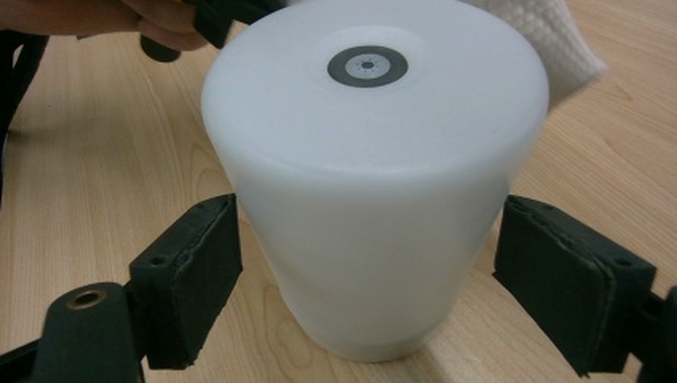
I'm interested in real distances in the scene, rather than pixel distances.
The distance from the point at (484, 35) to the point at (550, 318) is 6.3cm.
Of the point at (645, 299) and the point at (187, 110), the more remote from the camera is the point at (187, 110).
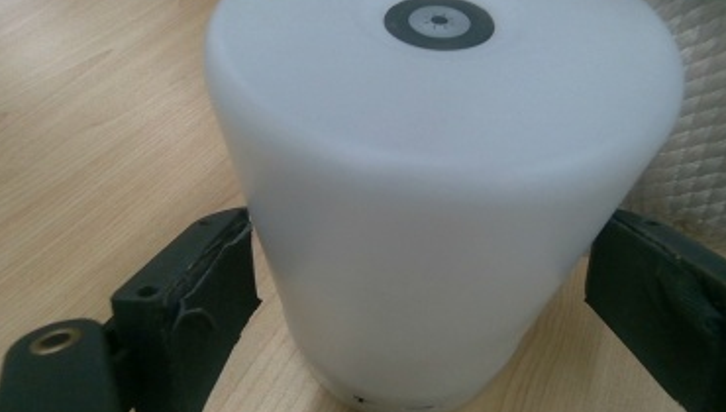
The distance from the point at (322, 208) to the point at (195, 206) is 16.1cm.
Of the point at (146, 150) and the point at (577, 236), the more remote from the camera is the point at (146, 150).
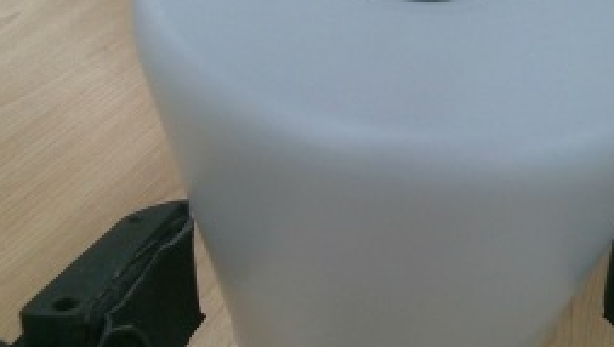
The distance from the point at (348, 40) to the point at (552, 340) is 14.1cm.
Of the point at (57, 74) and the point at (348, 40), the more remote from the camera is the point at (57, 74).
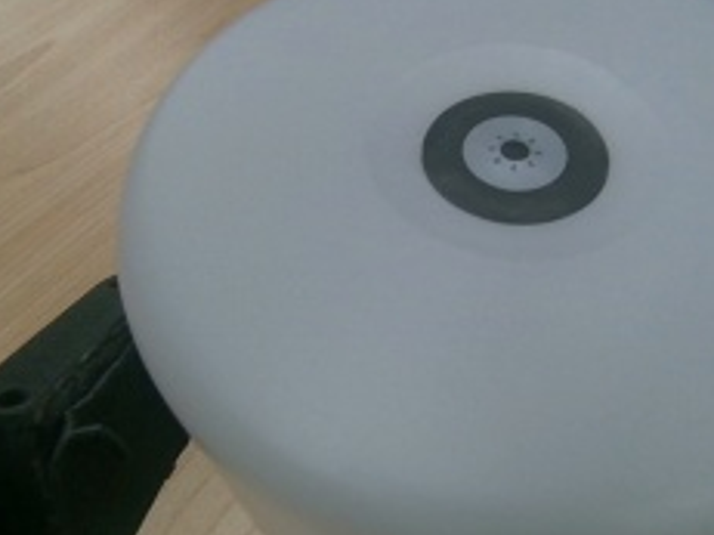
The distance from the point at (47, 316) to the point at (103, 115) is 8.7cm.
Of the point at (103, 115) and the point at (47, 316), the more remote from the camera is the point at (103, 115).
